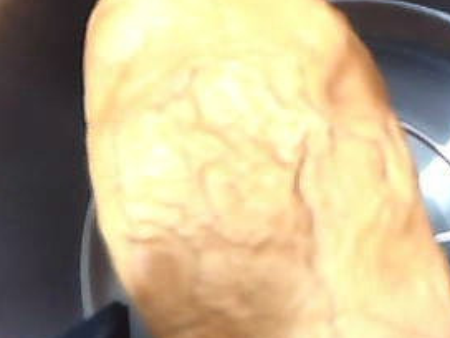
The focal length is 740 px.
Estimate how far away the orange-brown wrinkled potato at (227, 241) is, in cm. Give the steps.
Actual size ≈ 4.6 cm
Edges: (121, 280), (414, 174)
Size in the image = √((414 − 121)² + (280 − 174)²) = 312 px
Distance from the camera = focal length × actual size / size in the image = 740 × 4.6 / 312 = 10.9 cm
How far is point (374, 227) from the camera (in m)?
0.105
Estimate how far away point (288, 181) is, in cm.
10.3
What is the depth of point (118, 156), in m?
0.109
